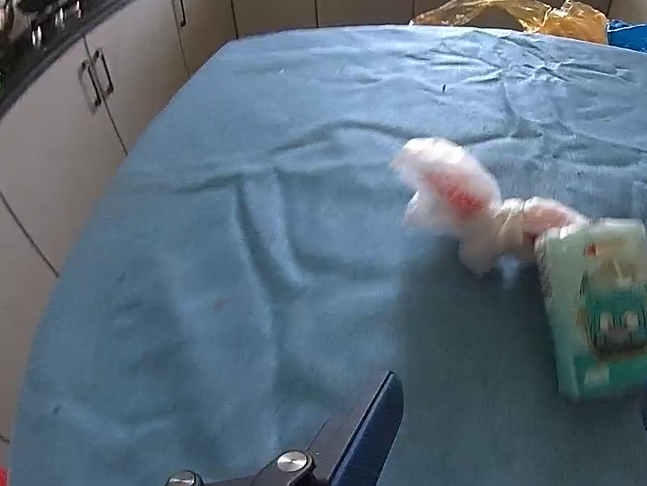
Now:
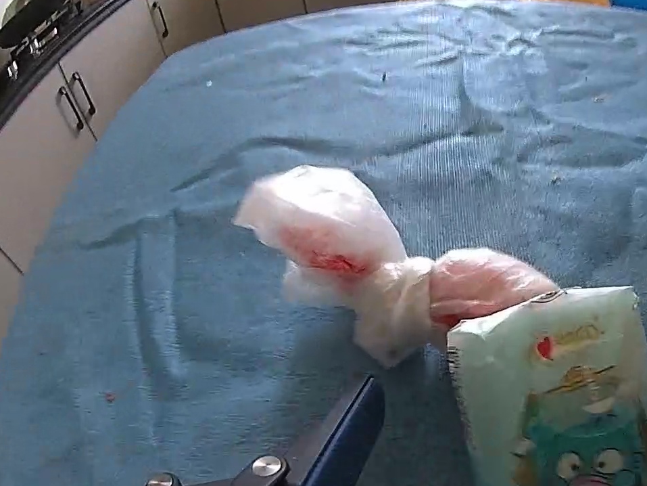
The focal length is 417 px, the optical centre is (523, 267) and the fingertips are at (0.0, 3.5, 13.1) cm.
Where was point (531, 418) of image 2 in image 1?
[585, 287]
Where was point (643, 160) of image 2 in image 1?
[638, 164]
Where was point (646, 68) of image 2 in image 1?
[640, 98]
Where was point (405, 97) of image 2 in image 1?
[464, 105]
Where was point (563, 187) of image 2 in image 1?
[585, 177]
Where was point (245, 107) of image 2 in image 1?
[324, 96]
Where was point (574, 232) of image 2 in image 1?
[594, 205]
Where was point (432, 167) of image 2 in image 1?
[493, 156]
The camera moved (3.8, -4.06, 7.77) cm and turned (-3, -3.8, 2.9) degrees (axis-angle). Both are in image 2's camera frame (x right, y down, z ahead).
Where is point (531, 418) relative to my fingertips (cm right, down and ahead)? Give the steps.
Match in image 1: (585, 287)
Lens distortion: small
Without the rotation = (585, 287) rotated by (3, 3.8, -2.9) degrees = (614, 261)
Parallax in y = 261 - 418 = -157 px
Pixels from centre = 261 - 267 = -6 px
Depth = (focal length · move down - pixels from centre · move ahead) / parallax = (417 · (-4.06) - (-6) · 7.77) / (-157) = (-1693.02 - (-46.62)) / (-157) = -1646.4 / (-157) = 10.5 cm
Right of the camera = (x - centre x) · depth / focal length = (531 - 523) · 10.5 / 417 = 0.2 cm
Down from the camera = (y - centre y) · depth / focal length = (418 - 267) · 10.5 / 417 = 3.8 cm
Offset = (right, down, depth) - fingertips = (0.2, 3.8, 10.5) - (0.0, 3.5, 13.1) = (0.2, 0.3, -2.6) cm
Would the fingertips close on that exact spot? maybe
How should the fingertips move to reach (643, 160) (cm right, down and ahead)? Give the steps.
Match in image 1: (638, 164)
Lens distortion: small
Without the rotation = (638, 164) rotated by (3, 3.8, -2.9) degrees = (664, 131)
Parallax in y = 131 - 160 = -29 px
Pixels from centre = 131 - 267 = -136 px
Depth = (focal length · move down - pixels from centre · move ahead) / parallax = (417 · (-4.06) - (-136) · 7.77) / (-29) = (-1693.02 - (-1056.72)) / (-29) = -636.3 / (-29) = 21.9 cm
Right of the camera ≈ 6.7 cm
Down from the camera ≈ -6.0 cm
Offset = (right, down, depth) - fingertips = (6.7, -6.0, 21.9) - (0.0, 3.5, 13.1) = (6.7, -9.5, 8.8) cm
Would the fingertips close on that exact spot? no
